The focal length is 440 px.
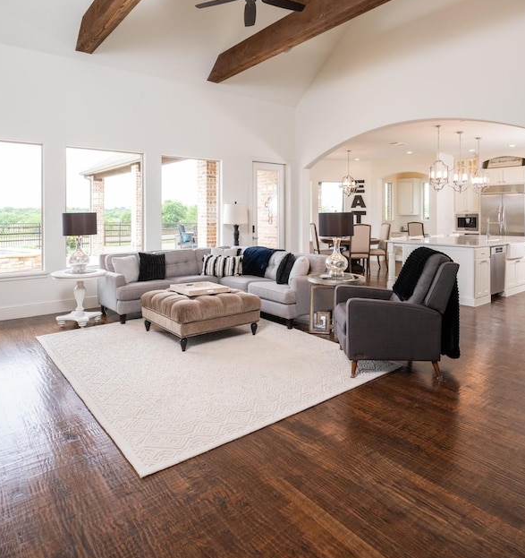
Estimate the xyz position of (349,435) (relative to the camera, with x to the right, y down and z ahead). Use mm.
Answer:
(503, 908, 2551)

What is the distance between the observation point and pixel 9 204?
554cm

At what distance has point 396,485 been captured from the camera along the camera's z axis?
207cm

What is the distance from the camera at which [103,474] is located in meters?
2.17

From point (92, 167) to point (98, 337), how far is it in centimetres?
272

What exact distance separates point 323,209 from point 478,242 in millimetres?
6078

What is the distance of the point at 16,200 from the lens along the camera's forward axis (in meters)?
5.60

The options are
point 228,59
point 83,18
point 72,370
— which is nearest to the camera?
point 72,370

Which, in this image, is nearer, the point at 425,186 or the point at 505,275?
the point at 505,275

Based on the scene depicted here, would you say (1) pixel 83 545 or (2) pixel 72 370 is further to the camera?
(2) pixel 72 370

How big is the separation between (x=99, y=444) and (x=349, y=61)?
6766 mm

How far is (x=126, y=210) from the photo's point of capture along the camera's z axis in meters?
6.58

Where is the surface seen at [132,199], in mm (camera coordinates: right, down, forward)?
(-1953, -1199, 6608)

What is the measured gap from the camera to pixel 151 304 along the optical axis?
456 cm

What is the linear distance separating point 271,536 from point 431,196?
11.0 meters

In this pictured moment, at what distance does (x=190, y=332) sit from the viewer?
4126 millimetres

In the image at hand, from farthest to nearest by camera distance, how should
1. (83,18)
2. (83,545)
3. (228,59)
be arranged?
(228,59) > (83,18) > (83,545)

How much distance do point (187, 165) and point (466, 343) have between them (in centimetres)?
490

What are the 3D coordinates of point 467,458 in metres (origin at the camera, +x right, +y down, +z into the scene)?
(1.07, 0.93, 2.30)

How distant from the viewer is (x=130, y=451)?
2.35 meters

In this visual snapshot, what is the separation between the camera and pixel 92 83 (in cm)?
593

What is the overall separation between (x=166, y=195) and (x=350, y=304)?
4.37m

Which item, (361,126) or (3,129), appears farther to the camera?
(361,126)
